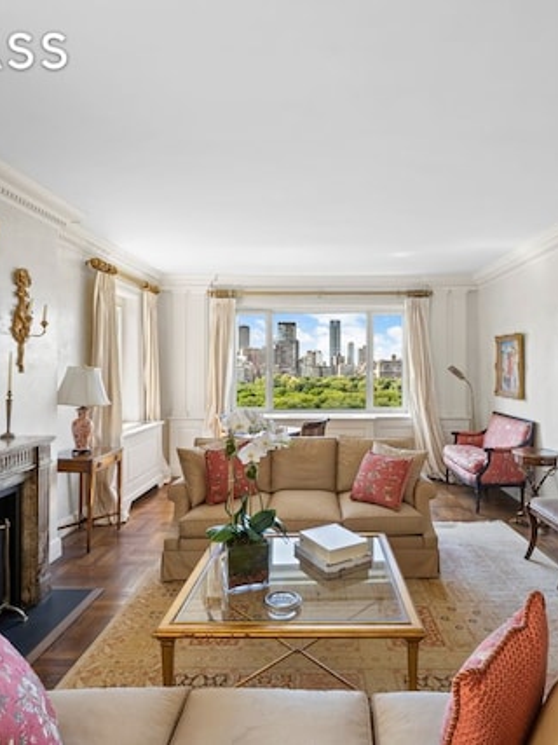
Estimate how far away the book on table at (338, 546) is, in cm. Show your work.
Opposite edges: (301, 547), (365, 537)
Physical span ≈ 34.2 cm
Span in the image = √((365 - 301)² + (547 - 537)²) = 65 px
Focal length ≈ 500 px
Depth = focal length · physical span / span in the image = 500 · 34.2 / 65 = 263.1 cm
